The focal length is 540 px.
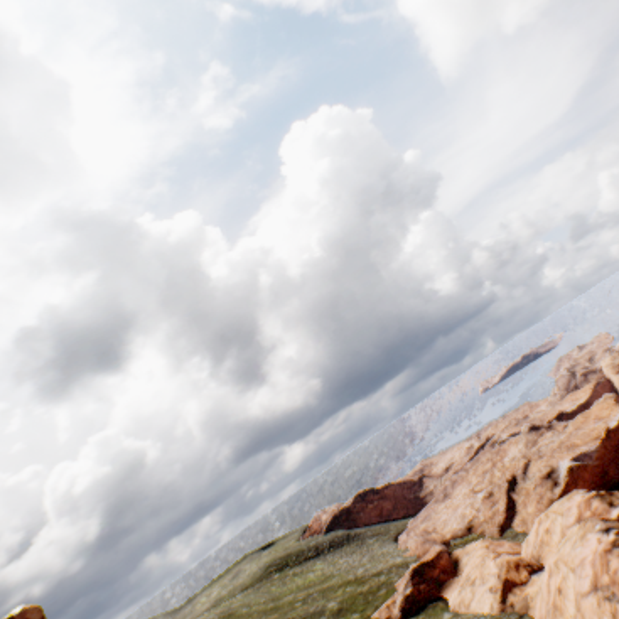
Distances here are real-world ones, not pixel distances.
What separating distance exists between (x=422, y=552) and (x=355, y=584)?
9708 mm

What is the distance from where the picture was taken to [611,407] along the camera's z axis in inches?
3128

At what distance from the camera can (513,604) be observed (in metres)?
47.0

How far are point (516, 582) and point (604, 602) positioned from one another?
14.3 m

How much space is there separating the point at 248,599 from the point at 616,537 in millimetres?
56673

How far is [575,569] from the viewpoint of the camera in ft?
125

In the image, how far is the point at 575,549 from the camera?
39.3 meters

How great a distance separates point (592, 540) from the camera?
126 feet

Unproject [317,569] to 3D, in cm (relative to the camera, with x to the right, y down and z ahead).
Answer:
(177, 3586, 8336)

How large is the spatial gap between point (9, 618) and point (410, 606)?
4255 centimetres

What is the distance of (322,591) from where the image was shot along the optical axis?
7126cm

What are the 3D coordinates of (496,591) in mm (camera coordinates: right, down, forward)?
(16083, 23085, 48704)

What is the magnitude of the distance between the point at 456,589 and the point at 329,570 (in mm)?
29489

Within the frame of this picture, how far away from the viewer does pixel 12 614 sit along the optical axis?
2561 inches

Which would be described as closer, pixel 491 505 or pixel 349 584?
pixel 349 584

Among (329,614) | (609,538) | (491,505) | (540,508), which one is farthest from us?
(491,505)

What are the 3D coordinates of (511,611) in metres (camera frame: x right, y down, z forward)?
(16.43, 23.45, 46.27)

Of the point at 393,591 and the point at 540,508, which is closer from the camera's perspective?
the point at 393,591

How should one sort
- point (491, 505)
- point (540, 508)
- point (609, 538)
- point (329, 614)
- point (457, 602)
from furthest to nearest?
point (491, 505) > point (540, 508) > point (329, 614) > point (457, 602) > point (609, 538)

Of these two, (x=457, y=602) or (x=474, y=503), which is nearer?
(x=457, y=602)

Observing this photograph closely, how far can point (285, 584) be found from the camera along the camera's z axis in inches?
3224

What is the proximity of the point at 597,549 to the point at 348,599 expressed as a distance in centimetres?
3435

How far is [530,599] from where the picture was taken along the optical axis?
149 ft
